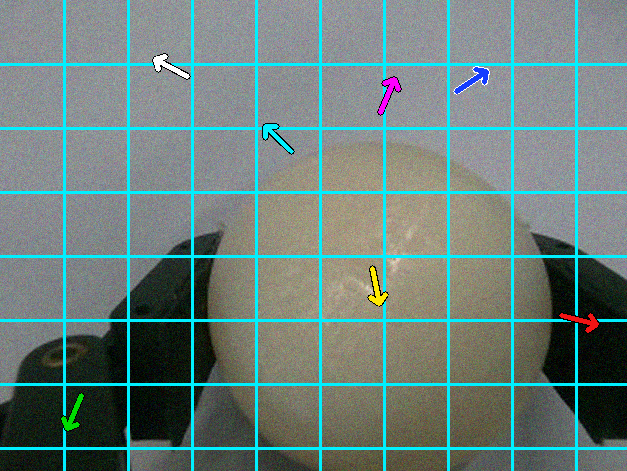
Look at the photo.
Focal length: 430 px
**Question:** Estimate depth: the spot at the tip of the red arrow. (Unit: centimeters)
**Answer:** 6.9 cm

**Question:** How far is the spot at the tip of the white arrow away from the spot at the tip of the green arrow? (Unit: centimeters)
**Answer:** 12.9 cm

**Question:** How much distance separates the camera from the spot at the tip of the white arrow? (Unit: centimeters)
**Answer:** 14.6 cm

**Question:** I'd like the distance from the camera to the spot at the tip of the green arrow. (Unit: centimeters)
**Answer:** 5.1 cm

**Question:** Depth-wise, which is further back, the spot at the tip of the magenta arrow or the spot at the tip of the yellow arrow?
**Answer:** the spot at the tip of the magenta arrow

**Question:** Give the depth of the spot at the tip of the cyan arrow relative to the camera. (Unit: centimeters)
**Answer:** 13.3 cm

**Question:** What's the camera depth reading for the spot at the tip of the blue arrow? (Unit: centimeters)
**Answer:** 14.1 cm

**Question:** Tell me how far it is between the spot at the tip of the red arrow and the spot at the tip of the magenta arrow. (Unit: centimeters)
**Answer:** 10.0 cm

